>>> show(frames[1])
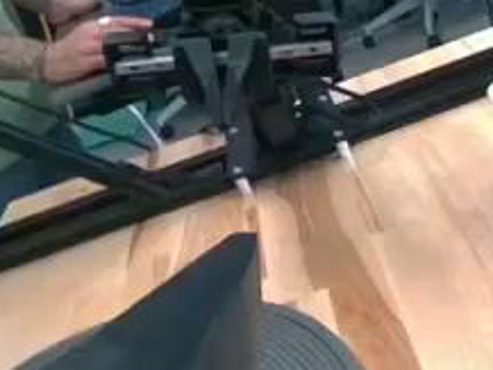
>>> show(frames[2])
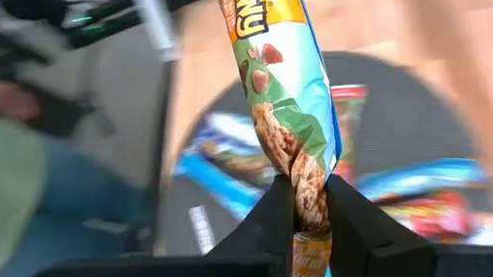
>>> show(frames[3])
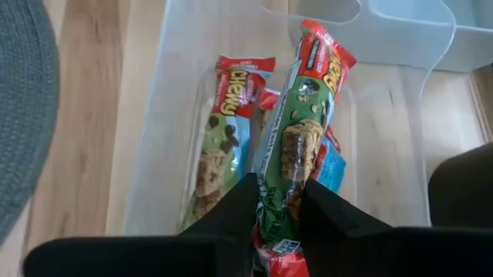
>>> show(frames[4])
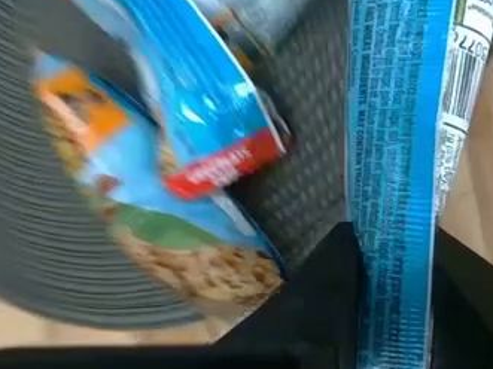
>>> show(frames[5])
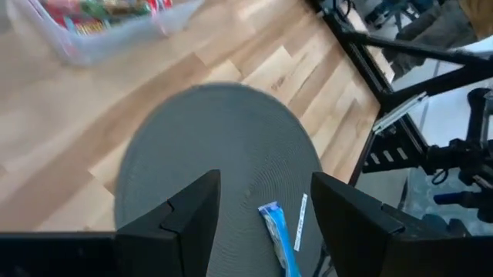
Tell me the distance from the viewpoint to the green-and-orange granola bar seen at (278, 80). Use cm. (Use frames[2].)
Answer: 10.1
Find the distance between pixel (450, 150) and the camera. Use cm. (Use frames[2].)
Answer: 28.7
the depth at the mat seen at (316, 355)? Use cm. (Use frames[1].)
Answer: 49.7
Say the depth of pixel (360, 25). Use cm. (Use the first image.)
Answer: 348.7
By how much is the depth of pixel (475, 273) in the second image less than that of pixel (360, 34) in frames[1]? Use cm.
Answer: 345.4
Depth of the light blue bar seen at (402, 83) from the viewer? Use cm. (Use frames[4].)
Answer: 8.4
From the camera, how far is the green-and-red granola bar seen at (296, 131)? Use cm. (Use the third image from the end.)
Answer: 9.7
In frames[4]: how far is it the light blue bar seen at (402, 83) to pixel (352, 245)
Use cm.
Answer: 3.1
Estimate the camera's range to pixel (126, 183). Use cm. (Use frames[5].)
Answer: 29.8
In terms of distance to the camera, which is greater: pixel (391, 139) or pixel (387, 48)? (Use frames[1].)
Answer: pixel (387, 48)
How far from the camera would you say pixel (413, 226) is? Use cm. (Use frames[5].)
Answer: 6.0
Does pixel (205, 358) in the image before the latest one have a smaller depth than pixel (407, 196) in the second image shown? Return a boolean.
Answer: true
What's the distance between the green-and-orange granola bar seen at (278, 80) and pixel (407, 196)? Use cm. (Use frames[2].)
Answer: 22.9
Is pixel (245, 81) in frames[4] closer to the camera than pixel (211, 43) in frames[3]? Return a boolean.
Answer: true
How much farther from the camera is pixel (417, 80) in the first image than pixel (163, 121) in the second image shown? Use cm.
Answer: 31.4
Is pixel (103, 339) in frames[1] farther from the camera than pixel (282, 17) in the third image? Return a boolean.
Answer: false
